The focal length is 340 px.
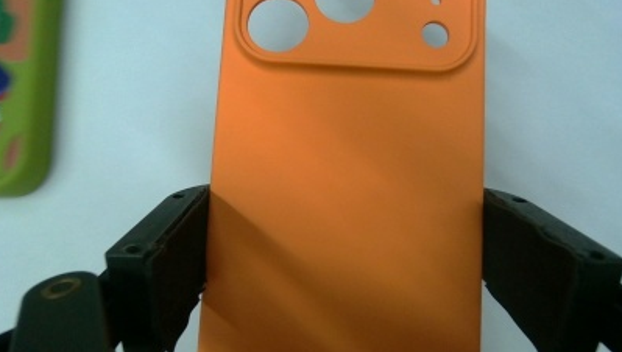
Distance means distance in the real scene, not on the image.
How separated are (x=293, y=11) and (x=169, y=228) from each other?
0.416 feet

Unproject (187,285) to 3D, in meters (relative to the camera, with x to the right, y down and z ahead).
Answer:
(-0.026, 0.023, 0.071)

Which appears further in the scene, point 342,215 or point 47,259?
point 47,259

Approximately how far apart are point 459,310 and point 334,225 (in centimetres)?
3.5

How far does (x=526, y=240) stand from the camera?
67mm

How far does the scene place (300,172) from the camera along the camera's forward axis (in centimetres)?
8.1

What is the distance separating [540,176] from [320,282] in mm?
114

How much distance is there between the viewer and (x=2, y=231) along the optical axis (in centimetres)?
14.4

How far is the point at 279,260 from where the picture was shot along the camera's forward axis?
8.0 centimetres

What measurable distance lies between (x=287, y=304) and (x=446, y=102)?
6.2cm

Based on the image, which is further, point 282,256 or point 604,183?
point 604,183

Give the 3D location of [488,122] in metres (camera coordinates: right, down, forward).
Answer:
(0.076, -0.023, 0.145)

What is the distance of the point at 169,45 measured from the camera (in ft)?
0.508

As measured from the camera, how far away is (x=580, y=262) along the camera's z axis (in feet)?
0.180

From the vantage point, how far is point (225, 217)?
81 mm

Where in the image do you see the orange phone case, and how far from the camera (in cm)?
(345,195), 8.1 cm

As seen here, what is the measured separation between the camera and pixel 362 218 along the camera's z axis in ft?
0.263

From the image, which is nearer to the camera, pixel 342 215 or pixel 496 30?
pixel 342 215
